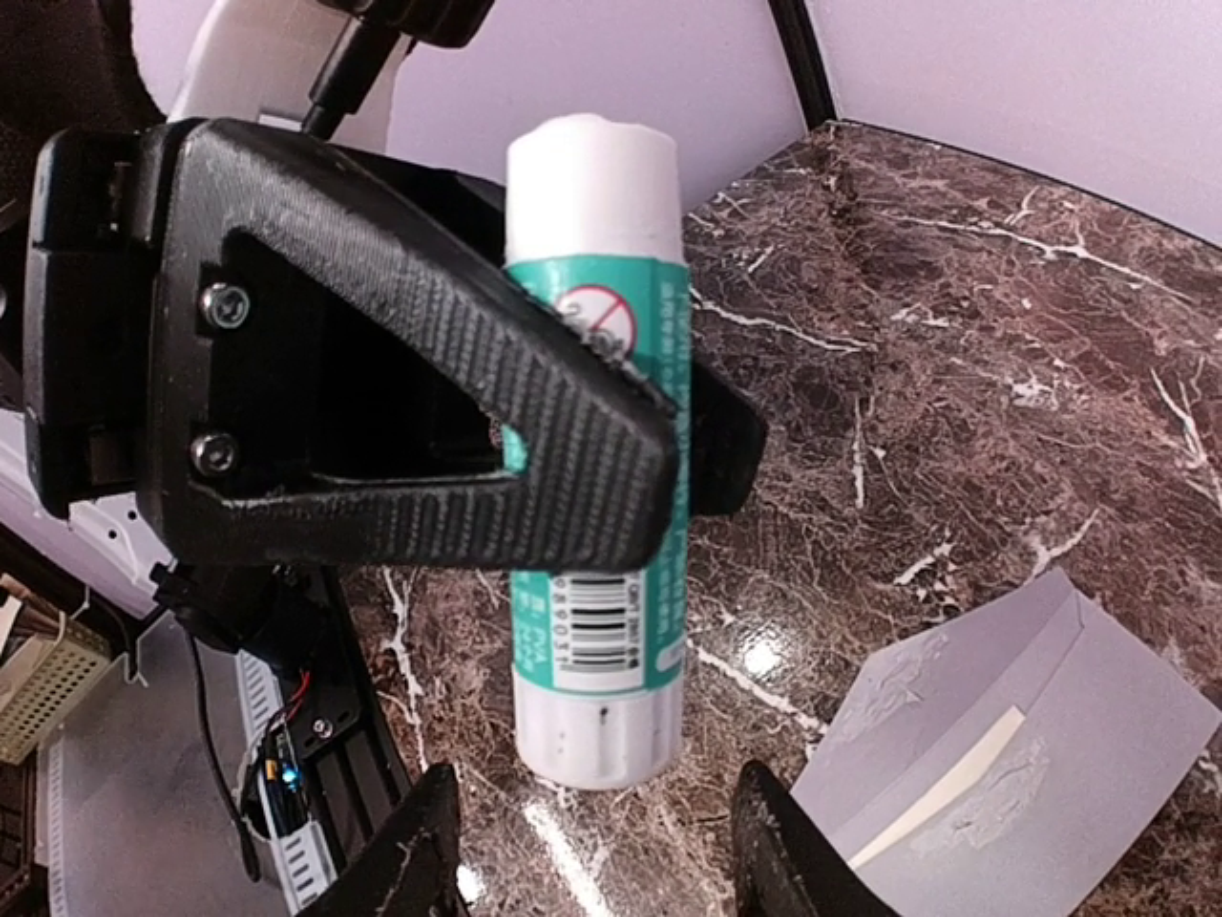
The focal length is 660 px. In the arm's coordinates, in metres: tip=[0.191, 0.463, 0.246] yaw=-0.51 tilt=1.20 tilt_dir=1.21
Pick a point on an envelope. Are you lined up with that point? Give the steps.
Envelope: at (1003, 749)
Spot straight below the gripper: (595, 792)
Offset right in the image ≈ 0.114 m
Offset up in the image ≈ 0.038 m
Image right, in the arm's axes = (cos(yaw), sin(yaw)) = (cos(-0.51), sin(-0.51)) = (0.873, -0.488)
Image up, in the arm's axes = (-sin(yaw), cos(yaw)) = (0.488, 0.873)
Move = offset right × image right + offset up × image up = 0.114 × (0.873, -0.488) + 0.038 × (0.488, 0.873) = (0.118, -0.022) m
Goal = tip + move = (0.191, 0.463) + (0.118, -0.022) = (0.309, 0.441) m
Distance to move = √(0.118² + (-0.022)²) = 0.120 m
Lined up (within 0.02 m)? 0.120 ≥ 0.02, so no
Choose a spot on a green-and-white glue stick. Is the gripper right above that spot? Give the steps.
Green-and-white glue stick: at (592, 209)
Spot straight below the gripper: (595, 792)
Offset right in the image ≈ 0.027 m
Offset up in the image ≈ 0.044 m
Image right, in the arm's axes = (cos(yaw), sin(yaw)) = (cos(-0.51), sin(-0.51)) = (0.873, -0.488)
Image up, in the arm's axes = (-sin(yaw), cos(yaw)) = (0.488, 0.873)
Move = offset right × image right + offset up × image up = 0.027 × (0.873, -0.488) + 0.044 × (0.488, 0.873) = (0.045, 0.025) m
Goal = tip + move = (0.191, 0.463) + (0.045, 0.025) = (0.236, 0.488) m
Distance to move = √(0.045² + 0.025²) = 0.051 m
Lined up (within 0.02 m)? 0.051 ≥ 0.02, so no
